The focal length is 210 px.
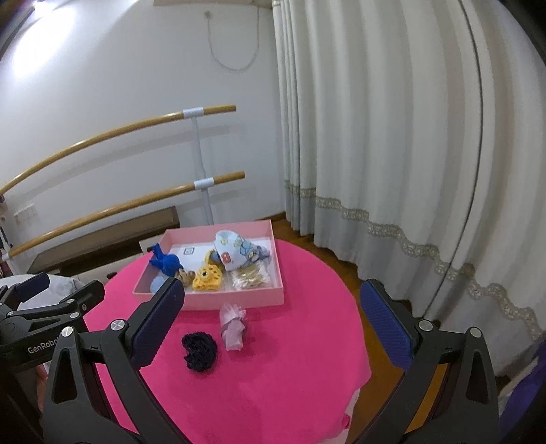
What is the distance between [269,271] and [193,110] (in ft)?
3.67

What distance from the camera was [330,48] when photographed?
0.84 meters

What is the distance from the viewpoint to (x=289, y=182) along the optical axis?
5.510 ft

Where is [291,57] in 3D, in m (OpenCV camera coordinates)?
(0.132, -1.027, 1.022)

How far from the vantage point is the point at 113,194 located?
1.20 meters

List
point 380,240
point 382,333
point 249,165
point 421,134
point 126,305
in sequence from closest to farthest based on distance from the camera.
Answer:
1. point 382,333
2. point 126,305
3. point 421,134
4. point 380,240
5. point 249,165

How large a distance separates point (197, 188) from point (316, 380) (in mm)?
1218

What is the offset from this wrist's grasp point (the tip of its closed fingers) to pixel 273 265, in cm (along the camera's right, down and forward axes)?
(0.5, 5.3, 30.7)

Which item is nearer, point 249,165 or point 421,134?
point 421,134

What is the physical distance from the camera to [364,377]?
0.20 meters

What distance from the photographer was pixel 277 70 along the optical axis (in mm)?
1339

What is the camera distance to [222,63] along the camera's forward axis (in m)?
1.16

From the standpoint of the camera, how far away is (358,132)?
0.97 meters

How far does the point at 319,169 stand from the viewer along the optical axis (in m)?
1.28

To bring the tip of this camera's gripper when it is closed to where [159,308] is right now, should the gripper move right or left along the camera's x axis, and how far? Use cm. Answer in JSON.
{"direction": "left", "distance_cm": 5.0}

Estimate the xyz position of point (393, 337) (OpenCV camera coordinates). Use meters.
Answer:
(0.051, 0.048, 0.067)

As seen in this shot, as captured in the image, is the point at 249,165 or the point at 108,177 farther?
the point at 249,165

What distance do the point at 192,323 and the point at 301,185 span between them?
129.0 cm

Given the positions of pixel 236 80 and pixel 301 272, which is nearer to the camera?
pixel 301 272

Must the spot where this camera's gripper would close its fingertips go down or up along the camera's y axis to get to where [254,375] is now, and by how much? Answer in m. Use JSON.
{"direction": "down", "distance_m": 0.167}

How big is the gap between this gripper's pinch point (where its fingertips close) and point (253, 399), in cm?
19.7

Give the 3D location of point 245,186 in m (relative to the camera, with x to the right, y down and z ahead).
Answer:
(-0.206, -0.297, 1.725)

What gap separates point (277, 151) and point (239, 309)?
1.60 meters

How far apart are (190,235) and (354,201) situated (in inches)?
37.63

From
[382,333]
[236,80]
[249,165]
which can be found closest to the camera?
[382,333]

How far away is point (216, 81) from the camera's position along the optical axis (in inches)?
47.74

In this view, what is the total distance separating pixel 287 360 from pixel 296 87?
4.506ft
